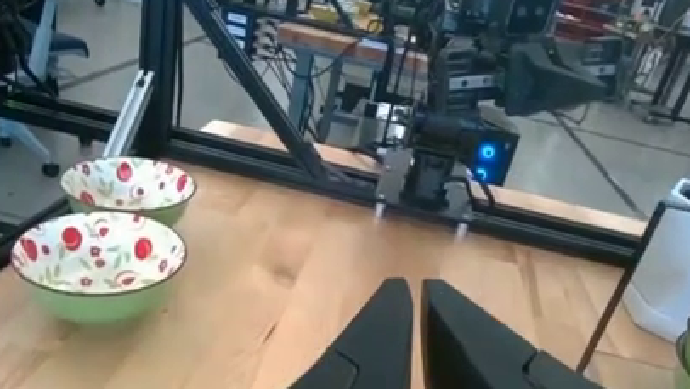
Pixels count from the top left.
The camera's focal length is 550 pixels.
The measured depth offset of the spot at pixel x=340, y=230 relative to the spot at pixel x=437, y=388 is 22.8 in.
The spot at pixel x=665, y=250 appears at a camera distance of 21.2 in.
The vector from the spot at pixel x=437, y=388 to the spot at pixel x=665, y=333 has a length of 22.7 in.
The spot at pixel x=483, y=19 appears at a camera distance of 20.9 in.
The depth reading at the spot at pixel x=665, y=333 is 21.7 in.
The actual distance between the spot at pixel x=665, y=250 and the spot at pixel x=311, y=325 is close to 14.2 in.
